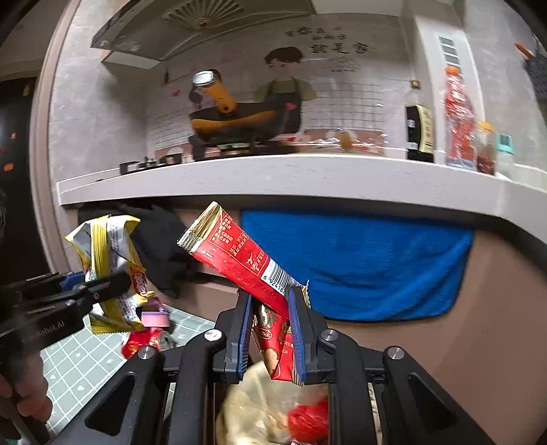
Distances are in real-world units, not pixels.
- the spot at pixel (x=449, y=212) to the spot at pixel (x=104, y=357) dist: 67.1 centimetres
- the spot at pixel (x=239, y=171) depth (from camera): 30.4 centimetres
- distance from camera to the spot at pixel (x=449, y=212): 23.3 centimetres
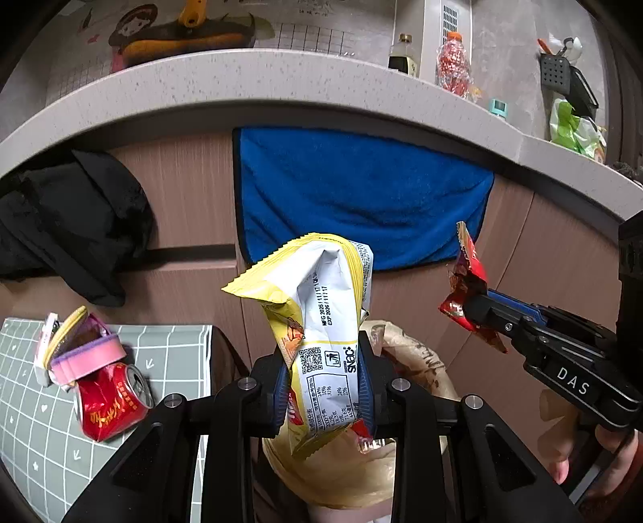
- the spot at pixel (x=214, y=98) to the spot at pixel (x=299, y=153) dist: 10.2 centimetres
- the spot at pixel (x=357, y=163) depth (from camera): 24.5 centimetres
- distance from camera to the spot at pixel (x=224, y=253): 28.1 centimetres
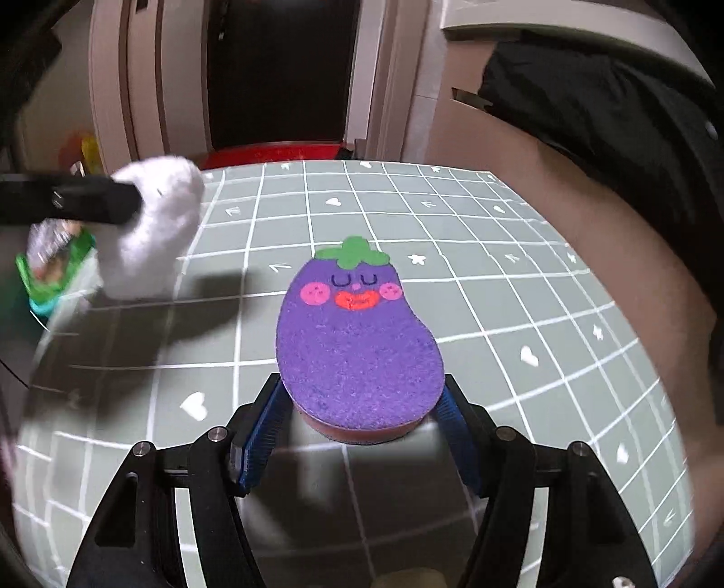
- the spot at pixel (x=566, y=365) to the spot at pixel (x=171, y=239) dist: 24.1 centimetres
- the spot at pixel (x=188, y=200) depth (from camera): 9.5 centimetres
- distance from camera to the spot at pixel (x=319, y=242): 20.6 centimetres
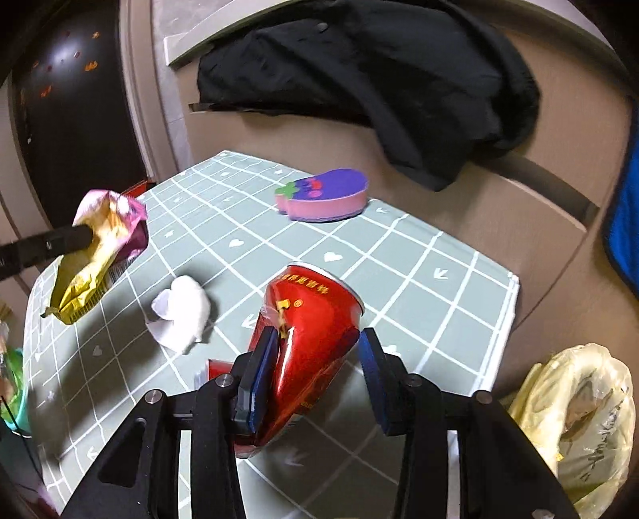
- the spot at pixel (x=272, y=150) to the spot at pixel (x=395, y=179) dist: 24.1 centimetres
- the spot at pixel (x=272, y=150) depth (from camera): 40.1 centimetres
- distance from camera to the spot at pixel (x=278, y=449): 12.4 centimetres
